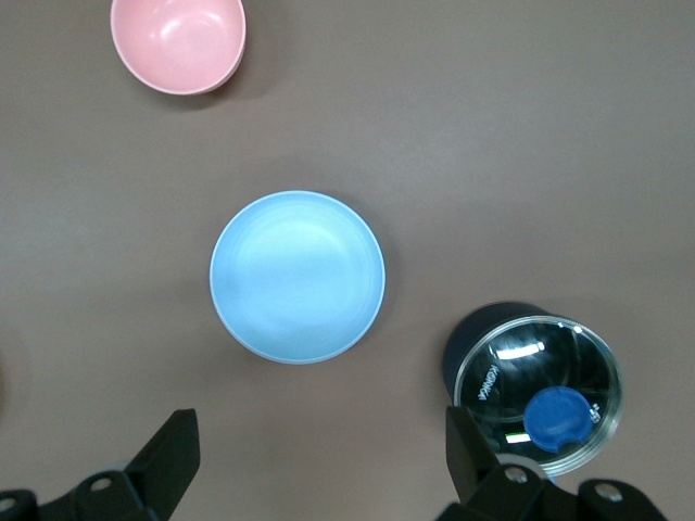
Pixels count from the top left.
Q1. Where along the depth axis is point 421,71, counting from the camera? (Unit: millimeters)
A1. 466 mm

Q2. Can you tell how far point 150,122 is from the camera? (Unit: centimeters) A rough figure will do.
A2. 48 cm

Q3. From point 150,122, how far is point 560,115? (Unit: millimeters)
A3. 467 mm

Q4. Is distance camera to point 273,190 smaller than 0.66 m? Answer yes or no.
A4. yes

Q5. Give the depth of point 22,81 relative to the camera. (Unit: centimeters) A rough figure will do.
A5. 48 cm

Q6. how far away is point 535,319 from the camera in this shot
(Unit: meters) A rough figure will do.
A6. 0.40 m

